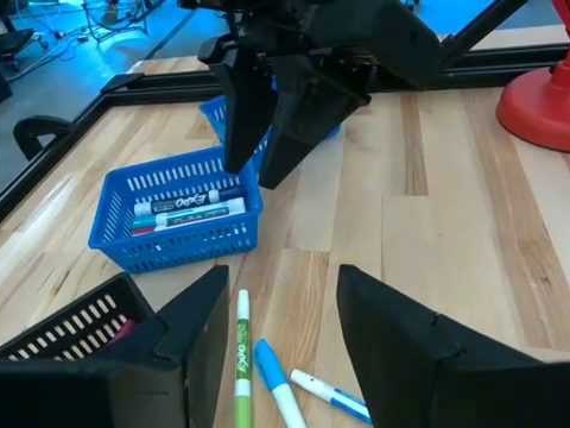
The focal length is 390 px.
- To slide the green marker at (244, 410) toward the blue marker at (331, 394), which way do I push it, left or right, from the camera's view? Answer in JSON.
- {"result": "right"}
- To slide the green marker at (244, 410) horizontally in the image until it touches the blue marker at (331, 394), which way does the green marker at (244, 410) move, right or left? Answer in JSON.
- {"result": "right"}
